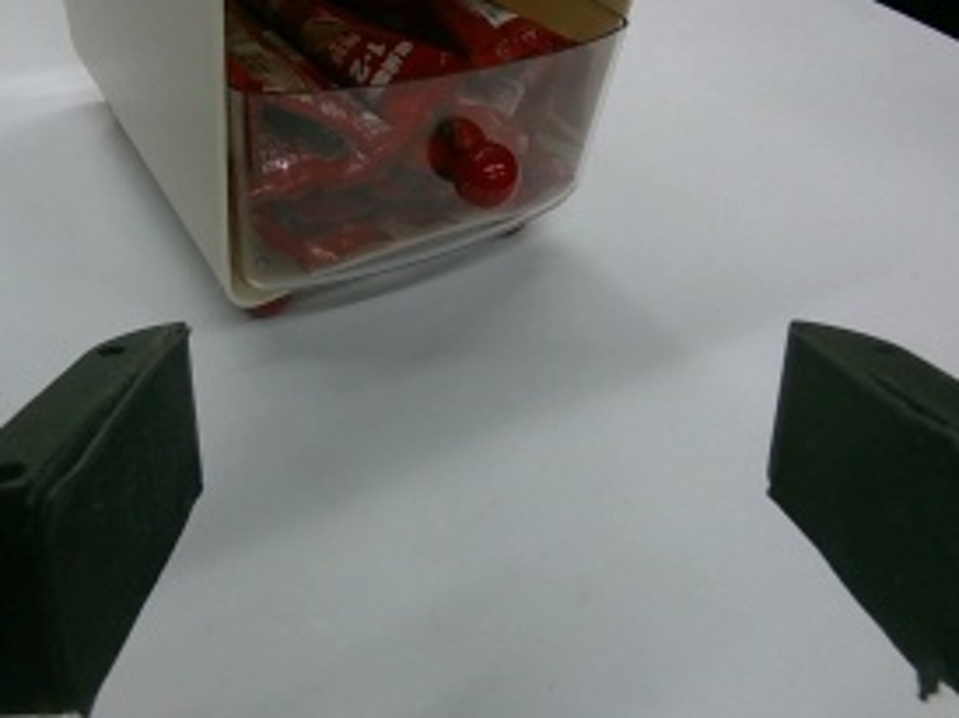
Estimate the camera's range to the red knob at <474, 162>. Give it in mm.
194 mm.
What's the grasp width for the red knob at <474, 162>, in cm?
1.4 cm.
